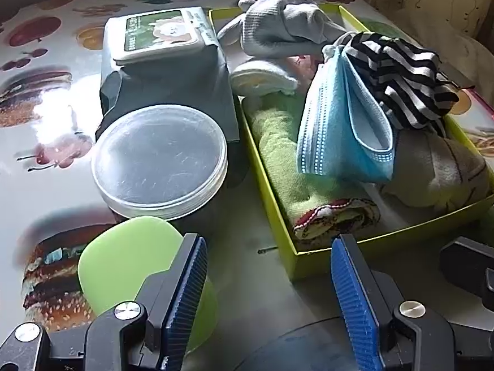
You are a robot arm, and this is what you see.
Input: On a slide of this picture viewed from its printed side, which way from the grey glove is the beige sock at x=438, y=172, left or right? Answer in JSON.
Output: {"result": "right"}
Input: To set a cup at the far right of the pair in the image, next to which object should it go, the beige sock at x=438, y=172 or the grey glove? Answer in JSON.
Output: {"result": "the beige sock"}
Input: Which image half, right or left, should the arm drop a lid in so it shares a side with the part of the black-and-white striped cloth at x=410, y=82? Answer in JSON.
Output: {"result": "right"}
